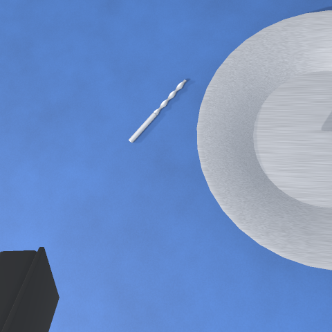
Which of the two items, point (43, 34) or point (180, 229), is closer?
point (180, 229)

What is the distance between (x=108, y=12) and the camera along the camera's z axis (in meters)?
0.254

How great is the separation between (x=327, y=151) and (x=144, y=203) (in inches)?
4.52

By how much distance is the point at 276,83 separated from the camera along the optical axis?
0.205 m

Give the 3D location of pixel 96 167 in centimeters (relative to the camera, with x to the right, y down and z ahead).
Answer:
(-4.7, 0.1, 22.5)

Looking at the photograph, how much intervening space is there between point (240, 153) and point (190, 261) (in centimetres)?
7.1

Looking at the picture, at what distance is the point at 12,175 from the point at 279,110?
0.614 ft

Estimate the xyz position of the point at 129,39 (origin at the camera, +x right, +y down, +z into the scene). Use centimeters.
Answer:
(-2.7, -9.3, 24.4)

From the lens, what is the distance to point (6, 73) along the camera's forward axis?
0.857ft

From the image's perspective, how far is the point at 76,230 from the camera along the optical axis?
21.7cm

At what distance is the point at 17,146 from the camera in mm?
243

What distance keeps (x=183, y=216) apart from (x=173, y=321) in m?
0.060

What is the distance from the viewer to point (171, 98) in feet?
0.730

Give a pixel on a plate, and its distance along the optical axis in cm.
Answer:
(308, 136), 19.4 cm

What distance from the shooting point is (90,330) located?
0.657ft

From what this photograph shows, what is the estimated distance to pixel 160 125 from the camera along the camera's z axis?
0.222 metres
